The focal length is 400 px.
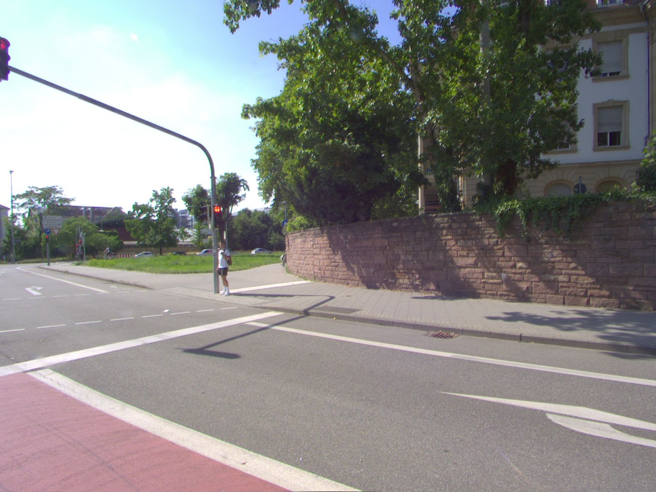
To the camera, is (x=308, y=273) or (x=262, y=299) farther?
(x=308, y=273)

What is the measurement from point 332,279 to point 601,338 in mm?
10992

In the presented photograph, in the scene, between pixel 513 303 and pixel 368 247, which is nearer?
pixel 513 303

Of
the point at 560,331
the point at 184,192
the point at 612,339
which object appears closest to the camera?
the point at 612,339

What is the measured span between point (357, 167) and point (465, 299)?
5759 mm

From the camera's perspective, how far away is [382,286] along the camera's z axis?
46.0 ft

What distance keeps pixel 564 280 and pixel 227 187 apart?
47.9 m

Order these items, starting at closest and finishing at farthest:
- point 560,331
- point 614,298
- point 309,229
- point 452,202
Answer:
point 560,331, point 614,298, point 452,202, point 309,229

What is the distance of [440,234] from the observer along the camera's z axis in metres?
12.0

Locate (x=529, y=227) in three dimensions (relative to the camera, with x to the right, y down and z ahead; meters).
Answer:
(5.09, -0.44, 10.17)

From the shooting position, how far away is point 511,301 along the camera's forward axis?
10.5m

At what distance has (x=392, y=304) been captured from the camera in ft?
35.0

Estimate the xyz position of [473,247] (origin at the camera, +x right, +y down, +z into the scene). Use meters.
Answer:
(4.07, 0.03, 11.27)

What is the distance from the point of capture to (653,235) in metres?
8.56

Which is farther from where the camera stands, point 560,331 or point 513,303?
point 513,303

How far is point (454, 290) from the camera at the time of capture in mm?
11724

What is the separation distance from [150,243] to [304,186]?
2861 inches

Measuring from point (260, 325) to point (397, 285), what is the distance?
6.15 m

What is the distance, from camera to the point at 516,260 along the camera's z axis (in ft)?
34.1

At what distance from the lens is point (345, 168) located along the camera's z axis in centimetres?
1506

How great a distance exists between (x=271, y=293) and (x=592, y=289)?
949cm

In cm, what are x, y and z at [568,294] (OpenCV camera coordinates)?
(574, 111, 961)

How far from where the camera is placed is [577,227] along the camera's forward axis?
9383mm
